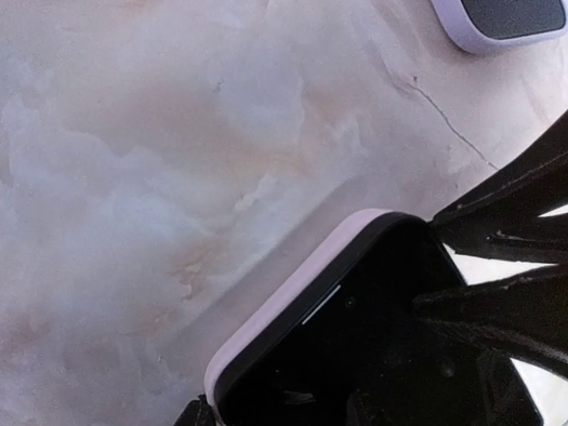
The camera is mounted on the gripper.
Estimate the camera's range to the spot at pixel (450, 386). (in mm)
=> 93 mm
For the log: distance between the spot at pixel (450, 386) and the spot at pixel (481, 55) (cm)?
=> 9.9 cm
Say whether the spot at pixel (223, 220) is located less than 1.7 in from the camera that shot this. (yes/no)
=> No
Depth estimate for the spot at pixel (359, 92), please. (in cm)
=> 9.1 cm
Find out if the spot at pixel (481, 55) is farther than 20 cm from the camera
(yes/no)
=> No
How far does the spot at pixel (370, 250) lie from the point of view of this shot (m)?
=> 0.086 m
